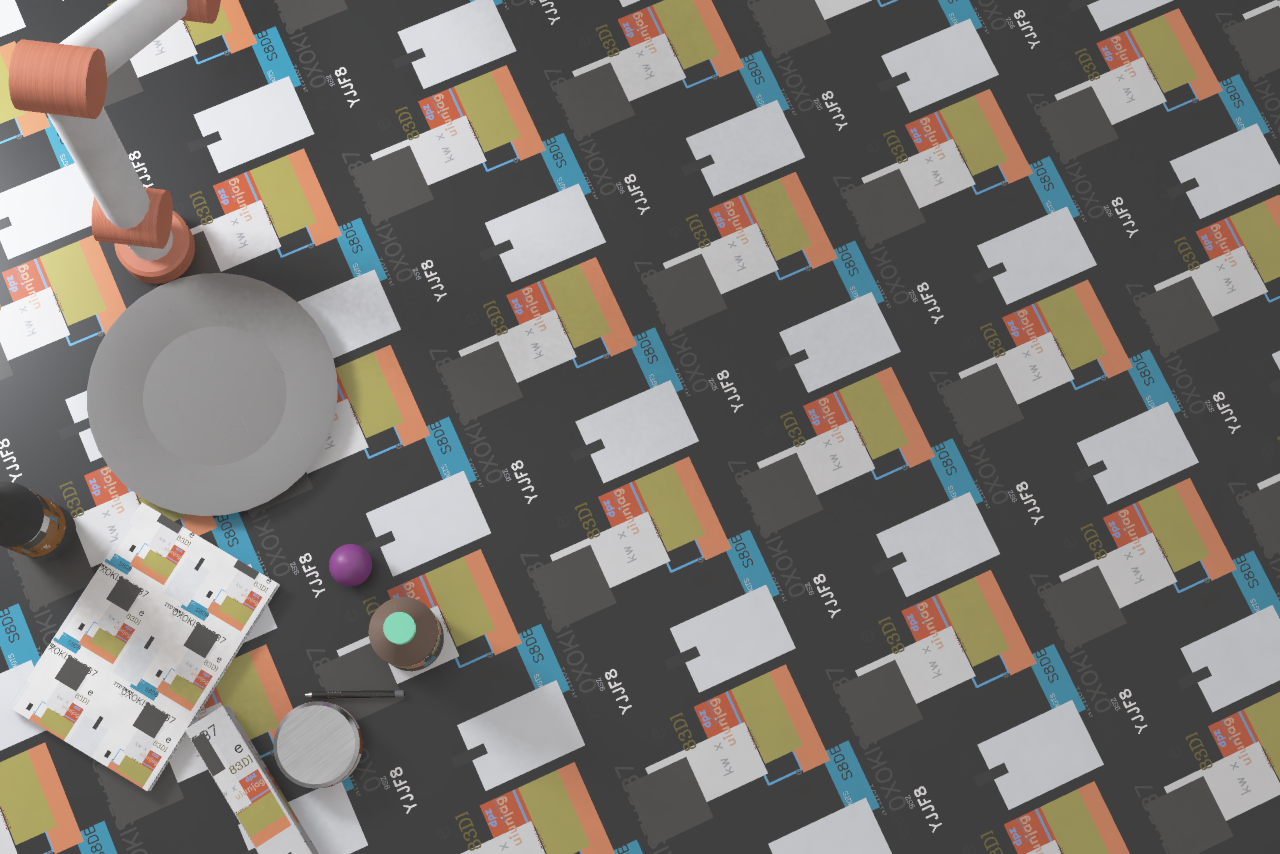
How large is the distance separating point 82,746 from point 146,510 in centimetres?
24.3

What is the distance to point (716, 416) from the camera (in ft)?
6.183

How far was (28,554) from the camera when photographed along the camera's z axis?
1770 mm

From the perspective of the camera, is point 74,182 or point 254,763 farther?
point 74,182

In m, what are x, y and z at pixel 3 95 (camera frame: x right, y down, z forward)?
(-0.683, -0.356, 1.922)

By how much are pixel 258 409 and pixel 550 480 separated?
1.026ft

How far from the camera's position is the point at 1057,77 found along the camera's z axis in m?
1.973

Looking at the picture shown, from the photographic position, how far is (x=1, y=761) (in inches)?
70.42

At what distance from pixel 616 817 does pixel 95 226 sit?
2.564 feet

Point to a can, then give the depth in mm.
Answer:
[318,745], 1769 mm

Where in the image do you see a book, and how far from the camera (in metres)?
(144, 647), 1.802 metres

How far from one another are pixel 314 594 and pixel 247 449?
167mm

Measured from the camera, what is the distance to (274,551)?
1839 millimetres

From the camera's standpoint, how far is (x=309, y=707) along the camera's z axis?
5.827 ft

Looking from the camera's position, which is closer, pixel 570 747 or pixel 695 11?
pixel 570 747

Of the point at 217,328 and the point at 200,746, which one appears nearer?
the point at 200,746

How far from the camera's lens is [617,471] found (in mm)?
1869

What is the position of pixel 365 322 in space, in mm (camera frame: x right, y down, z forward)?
(-290, -110, 1889)

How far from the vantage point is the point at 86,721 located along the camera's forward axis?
1.786m
